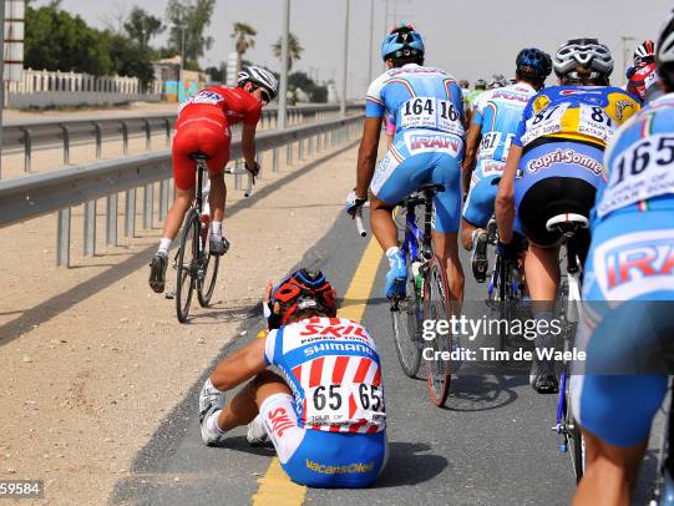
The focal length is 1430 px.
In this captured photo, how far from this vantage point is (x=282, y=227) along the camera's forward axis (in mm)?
17282

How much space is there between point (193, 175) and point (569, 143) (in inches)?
179

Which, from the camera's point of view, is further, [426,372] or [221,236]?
[221,236]

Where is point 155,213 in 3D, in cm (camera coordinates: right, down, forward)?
(-241, -52, 1893)

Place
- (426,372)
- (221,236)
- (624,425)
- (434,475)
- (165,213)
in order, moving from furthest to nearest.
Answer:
(165,213)
(221,236)
(426,372)
(434,475)
(624,425)

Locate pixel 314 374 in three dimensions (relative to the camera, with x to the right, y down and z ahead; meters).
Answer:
(-0.09, 0.50, 5.87)

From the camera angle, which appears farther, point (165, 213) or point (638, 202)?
point (165, 213)

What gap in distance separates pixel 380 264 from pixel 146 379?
5706 mm

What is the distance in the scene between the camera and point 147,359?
8658mm

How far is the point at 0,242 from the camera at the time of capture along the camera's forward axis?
47.9 ft

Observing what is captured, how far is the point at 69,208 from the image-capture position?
465 inches

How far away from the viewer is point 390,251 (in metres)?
8.29

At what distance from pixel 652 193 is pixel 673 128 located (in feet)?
0.64

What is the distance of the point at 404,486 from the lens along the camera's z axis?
6.06 m

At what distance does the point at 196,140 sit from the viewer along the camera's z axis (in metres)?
10.5

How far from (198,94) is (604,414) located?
7712 mm

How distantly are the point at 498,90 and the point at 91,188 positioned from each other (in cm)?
389

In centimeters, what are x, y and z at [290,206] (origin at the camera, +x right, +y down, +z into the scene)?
(-66, -67, 2058)

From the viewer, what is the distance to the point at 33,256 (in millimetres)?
13488

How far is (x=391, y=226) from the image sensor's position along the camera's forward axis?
336 inches

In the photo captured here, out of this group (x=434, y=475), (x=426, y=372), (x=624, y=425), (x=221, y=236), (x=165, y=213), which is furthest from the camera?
(x=165, y=213)

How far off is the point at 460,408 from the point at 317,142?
104ft

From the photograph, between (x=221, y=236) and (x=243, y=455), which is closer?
(x=243, y=455)
